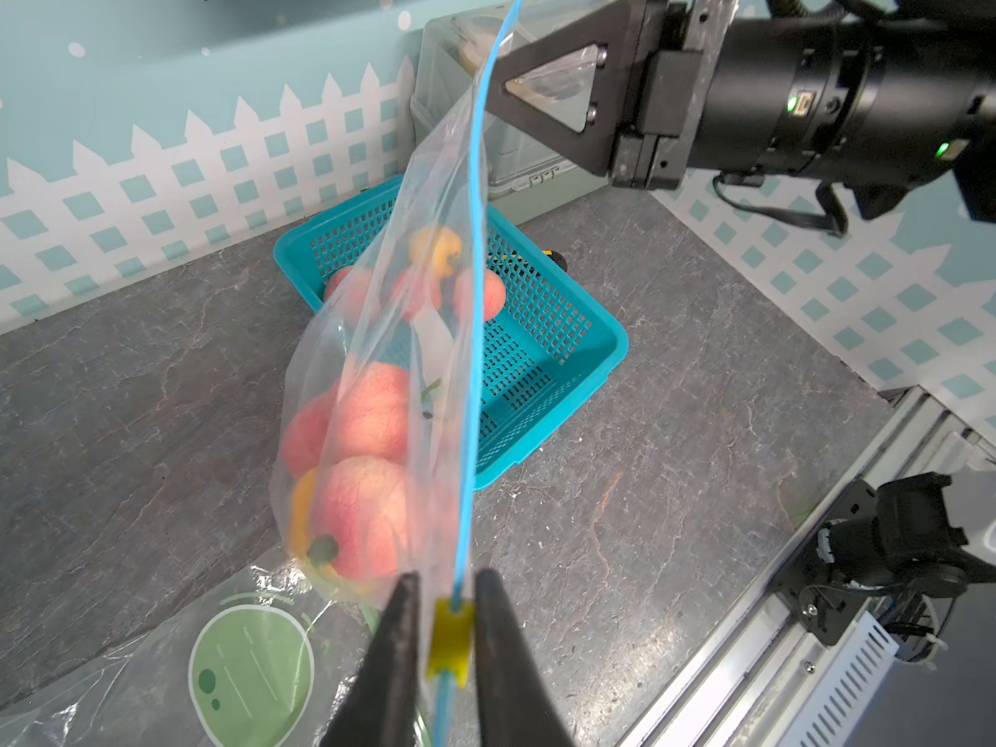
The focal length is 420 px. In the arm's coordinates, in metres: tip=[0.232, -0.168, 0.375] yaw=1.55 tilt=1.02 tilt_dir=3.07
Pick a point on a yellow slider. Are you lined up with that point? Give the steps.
Yellow slider: at (450, 639)
Going straight down, the gripper lands at: (444, 598)
Error right in the picture ≈ -0.001 m
Error up in the picture ≈ -0.007 m
Picture right, in the arm's axes = (cos(yaw), sin(yaw)) = (cos(1.55), sin(1.55)) = (0.021, 1.000)
Picture up, in the arm's axes = (-sin(yaw), cos(yaw)) = (-1.000, 0.021)
Move = error right × picture right + error up × picture up = -0.001 × (0.021, 1.000) + (-0.007) × (-1.000, 0.021) = (0.007, -0.001) m
New position = tip + move = (0.232, -0.168) + (0.007, -0.001) = (0.239, -0.169) m
Distance to move = √(0.007² + (-0.001)²) = 0.007 m
Lined up (within 0.02 m)? 0.007 < 0.02, so yes
